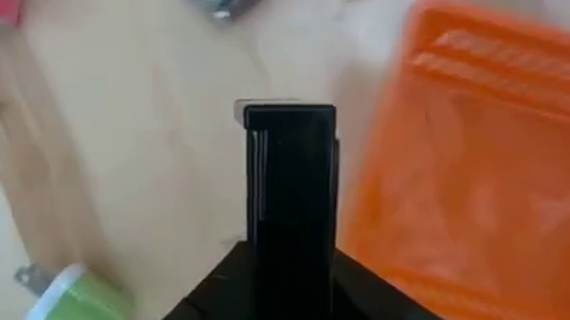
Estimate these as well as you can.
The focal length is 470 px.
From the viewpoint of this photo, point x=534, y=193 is 22 cm away.
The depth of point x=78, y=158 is 21 cm.
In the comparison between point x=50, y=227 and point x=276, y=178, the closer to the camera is point x=276, y=178.
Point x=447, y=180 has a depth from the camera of 22 cm.
